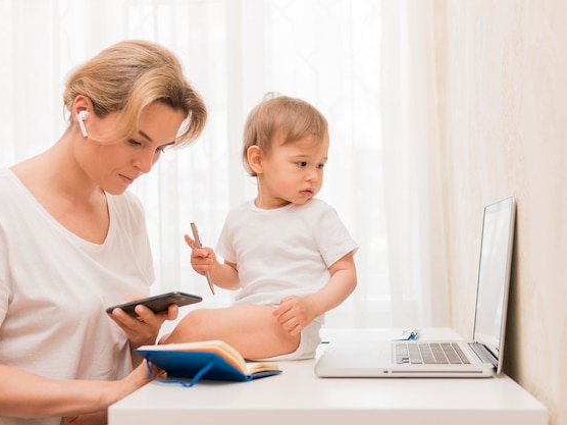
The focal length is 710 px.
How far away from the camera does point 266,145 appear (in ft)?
4.91

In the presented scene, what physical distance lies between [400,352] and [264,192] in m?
0.45

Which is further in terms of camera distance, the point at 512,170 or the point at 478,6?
the point at 478,6

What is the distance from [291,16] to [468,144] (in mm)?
1154

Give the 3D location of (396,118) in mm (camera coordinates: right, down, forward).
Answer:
(397, -331, 2526)

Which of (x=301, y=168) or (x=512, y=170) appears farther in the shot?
(x=301, y=168)

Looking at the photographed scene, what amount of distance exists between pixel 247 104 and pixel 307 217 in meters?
1.24

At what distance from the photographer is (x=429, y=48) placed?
2.48 meters

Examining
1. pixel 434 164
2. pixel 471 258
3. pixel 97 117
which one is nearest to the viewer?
pixel 97 117

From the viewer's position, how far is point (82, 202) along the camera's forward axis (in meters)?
1.43

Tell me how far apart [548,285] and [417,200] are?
5.12ft

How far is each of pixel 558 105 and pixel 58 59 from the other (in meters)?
2.22

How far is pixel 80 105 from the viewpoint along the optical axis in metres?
1.33

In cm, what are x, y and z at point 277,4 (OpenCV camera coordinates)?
(-2, -76, 262)

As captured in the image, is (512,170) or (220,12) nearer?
(512,170)

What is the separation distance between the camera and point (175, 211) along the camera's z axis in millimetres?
2598

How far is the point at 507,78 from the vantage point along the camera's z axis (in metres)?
1.17

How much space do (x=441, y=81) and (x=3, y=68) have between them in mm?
1645

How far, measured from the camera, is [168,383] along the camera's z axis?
3.55 ft

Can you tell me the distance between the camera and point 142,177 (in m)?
2.59

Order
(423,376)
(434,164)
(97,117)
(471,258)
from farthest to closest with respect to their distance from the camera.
(434,164) > (471,258) > (97,117) > (423,376)

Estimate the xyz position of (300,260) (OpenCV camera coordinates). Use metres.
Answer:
(0.03, 0.09, 1.41)

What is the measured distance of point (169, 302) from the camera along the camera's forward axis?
4.03 feet
